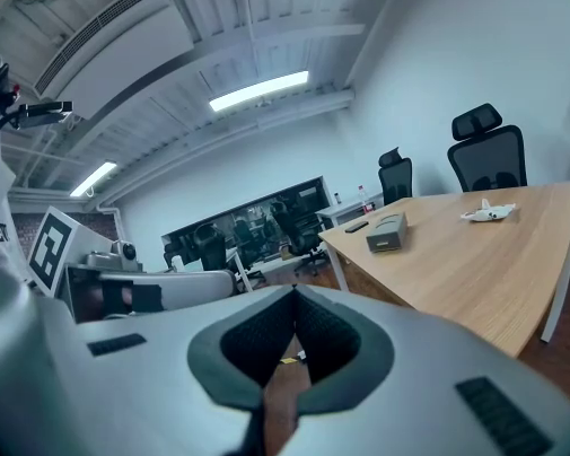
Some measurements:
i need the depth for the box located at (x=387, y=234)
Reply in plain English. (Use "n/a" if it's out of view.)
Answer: 0.53 meters from the camera.
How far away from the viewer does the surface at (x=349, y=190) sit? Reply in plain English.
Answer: 3.09 meters or so.
